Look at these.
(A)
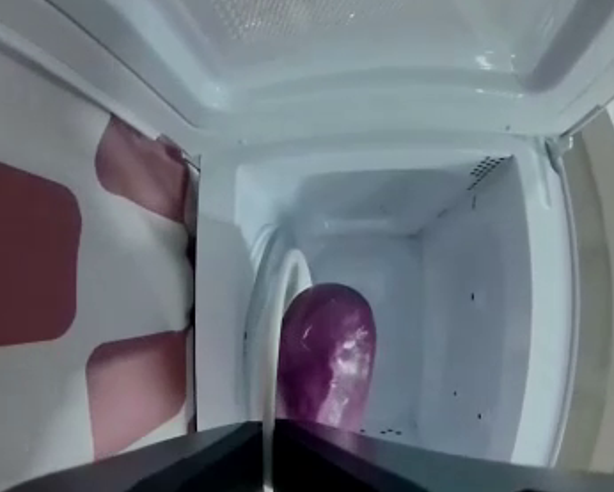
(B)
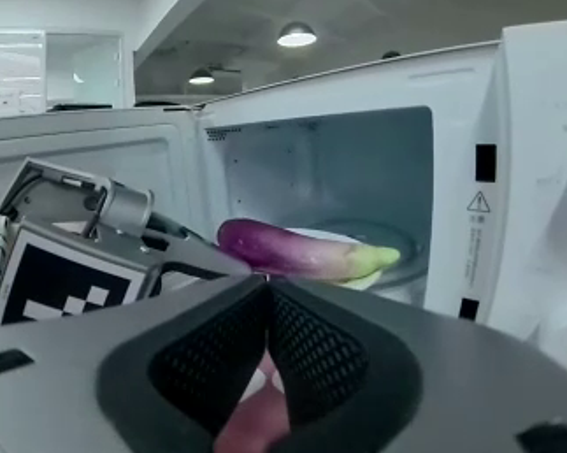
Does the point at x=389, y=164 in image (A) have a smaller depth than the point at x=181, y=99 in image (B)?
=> Yes
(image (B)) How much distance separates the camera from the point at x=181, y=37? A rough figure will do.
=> 363 cm
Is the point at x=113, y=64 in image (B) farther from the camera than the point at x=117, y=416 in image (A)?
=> Yes
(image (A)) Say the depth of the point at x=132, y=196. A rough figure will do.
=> 13 cm
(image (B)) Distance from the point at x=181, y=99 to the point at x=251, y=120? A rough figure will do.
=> 555 cm
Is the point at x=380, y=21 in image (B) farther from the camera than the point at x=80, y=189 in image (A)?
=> Yes
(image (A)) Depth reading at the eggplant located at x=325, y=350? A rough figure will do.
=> 10 cm
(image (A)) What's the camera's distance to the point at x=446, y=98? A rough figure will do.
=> 12 cm
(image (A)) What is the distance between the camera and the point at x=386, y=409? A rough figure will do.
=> 36 cm
